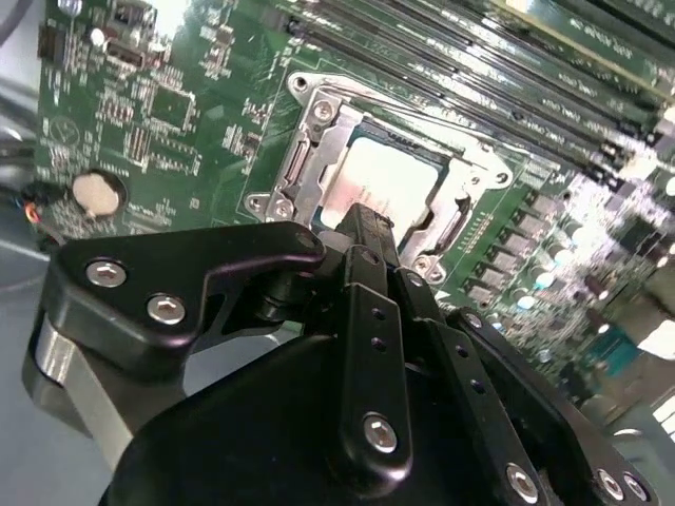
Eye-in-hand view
what's the gap in depth from point column 238, row 432 to point column 95, row 115
=> About 4.5 inches
what's the gap in depth from the cpu at column 392, row 177 to point column 596, row 263
=> About 1.1 inches
what's the gap in depth from point column 203, row 70 to point column 640, row 406
=> About 1.7 inches
farther from camera: point column 460, row 259 or point column 66, row 89?
=> Point column 460, row 259
How far is the cpu at column 392, row 177 located from point column 66, row 89?
=> About 5.5 inches
Point column 640, row 406 from point column 460, row 259, distance?
=> About 4.6 inches
Estimate the distance that separates point column 203, row 70 and point column 596, row 263.
=> About 8.0 inches
